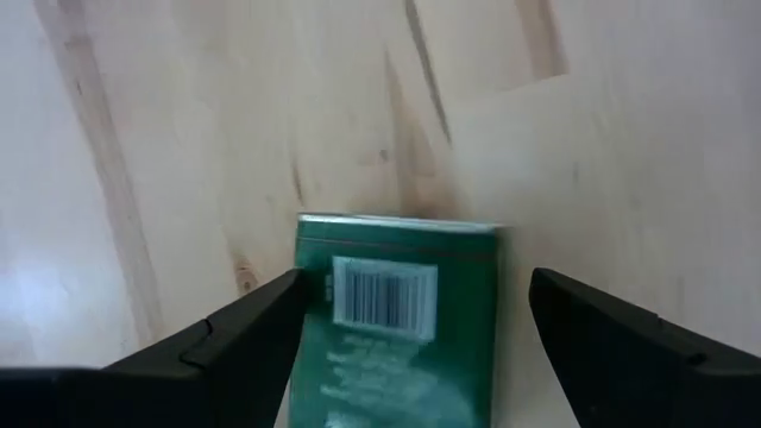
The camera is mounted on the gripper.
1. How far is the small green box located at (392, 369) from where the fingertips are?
Around 2.4cm
